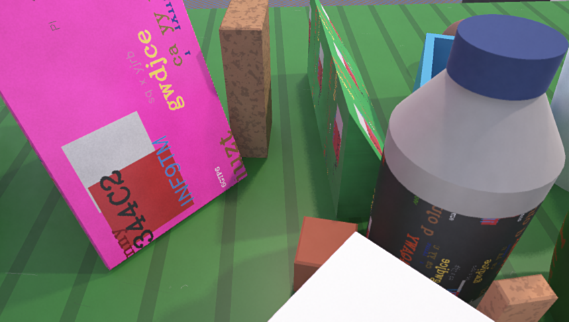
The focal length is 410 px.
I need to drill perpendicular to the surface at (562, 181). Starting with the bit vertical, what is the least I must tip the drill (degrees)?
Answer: about 82°
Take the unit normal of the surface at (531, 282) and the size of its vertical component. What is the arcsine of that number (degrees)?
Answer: about 90°
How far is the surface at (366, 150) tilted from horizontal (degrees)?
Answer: about 90°
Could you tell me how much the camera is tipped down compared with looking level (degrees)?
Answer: about 42°
